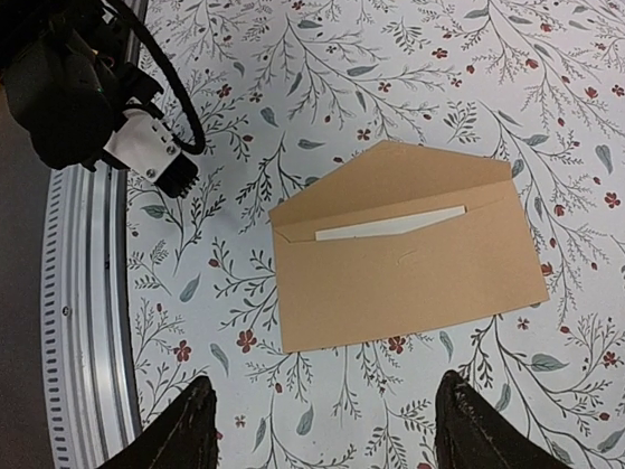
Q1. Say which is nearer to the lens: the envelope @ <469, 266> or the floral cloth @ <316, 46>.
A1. the envelope

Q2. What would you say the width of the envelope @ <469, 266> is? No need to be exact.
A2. 6 inches

